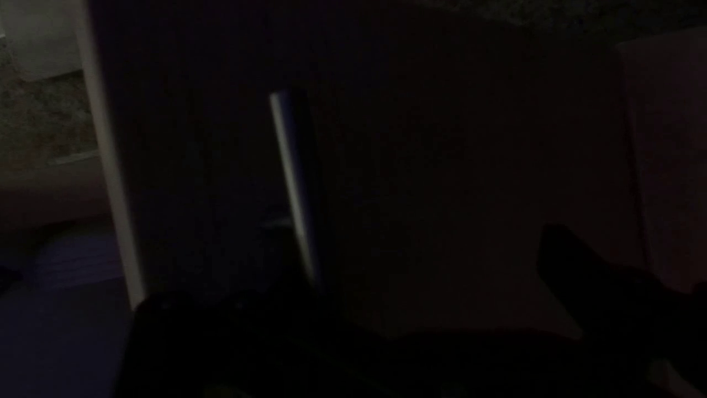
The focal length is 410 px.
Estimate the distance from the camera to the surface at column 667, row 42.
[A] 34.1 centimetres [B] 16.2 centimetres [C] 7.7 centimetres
[A] 34.1 centimetres
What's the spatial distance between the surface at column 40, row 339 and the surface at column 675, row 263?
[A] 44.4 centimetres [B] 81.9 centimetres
[B] 81.9 centimetres
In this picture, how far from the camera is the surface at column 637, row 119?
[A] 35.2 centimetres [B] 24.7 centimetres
[A] 35.2 centimetres
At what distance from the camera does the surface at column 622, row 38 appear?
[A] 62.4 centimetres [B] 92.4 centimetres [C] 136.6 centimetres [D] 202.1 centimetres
[A] 62.4 centimetres
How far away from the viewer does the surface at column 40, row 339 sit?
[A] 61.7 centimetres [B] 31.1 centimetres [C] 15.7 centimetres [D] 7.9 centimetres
[A] 61.7 centimetres
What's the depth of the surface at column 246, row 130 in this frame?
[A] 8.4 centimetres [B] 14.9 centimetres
[B] 14.9 centimetres
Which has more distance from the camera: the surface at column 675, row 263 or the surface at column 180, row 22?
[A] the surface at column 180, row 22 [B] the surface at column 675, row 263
[B] the surface at column 675, row 263
